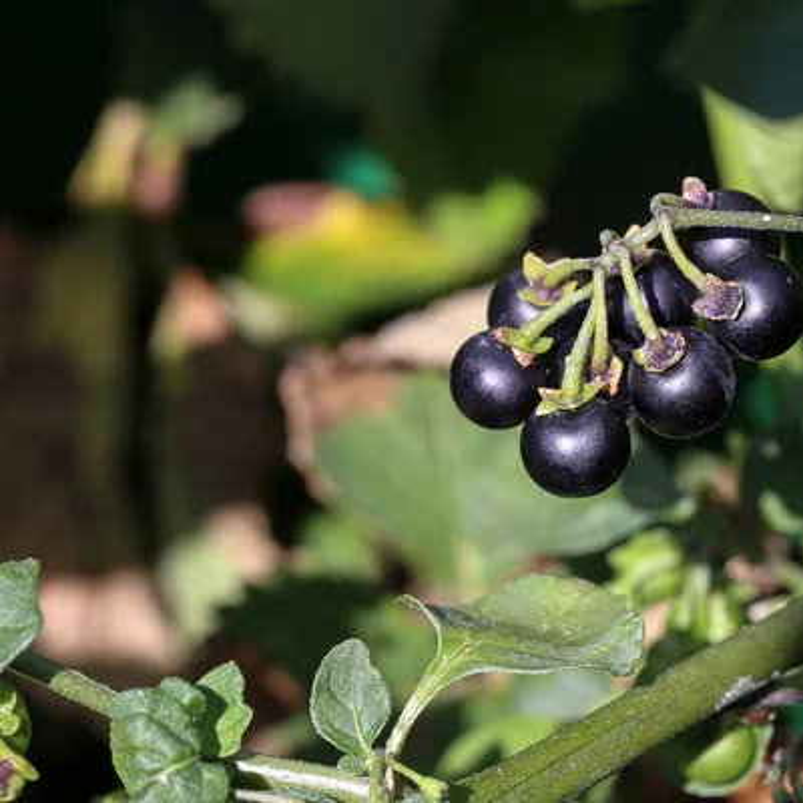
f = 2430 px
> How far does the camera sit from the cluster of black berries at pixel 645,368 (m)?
Roughly 0.183 meters.
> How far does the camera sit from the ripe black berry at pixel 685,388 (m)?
Roughly 0.181 meters.
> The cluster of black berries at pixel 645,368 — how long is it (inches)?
Roughly 1.0 inches.
